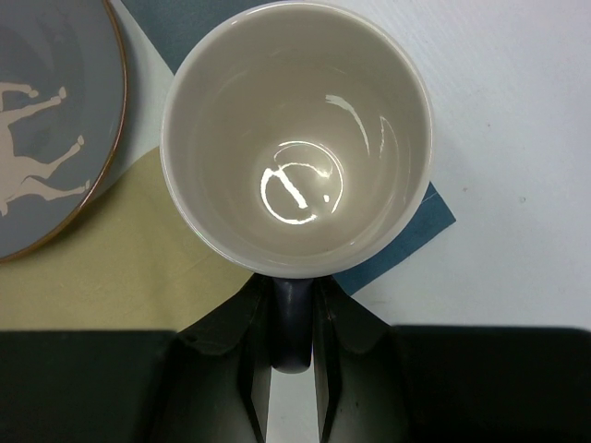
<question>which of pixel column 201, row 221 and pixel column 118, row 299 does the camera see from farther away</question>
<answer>pixel column 118, row 299</answer>
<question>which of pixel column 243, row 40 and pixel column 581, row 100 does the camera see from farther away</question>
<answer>pixel column 581, row 100</answer>
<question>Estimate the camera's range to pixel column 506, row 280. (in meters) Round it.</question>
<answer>about 0.24 m</answer>
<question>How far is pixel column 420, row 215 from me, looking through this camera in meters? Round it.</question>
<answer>about 0.23 m</answer>
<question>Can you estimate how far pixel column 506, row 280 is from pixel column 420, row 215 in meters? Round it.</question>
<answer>about 0.07 m</answer>
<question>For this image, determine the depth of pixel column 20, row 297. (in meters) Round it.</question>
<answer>about 0.23 m</answer>
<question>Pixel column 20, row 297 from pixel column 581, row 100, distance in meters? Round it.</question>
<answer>about 0.38 m</answer>
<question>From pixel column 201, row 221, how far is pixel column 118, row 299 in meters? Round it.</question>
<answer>about 0.16 m</answer>
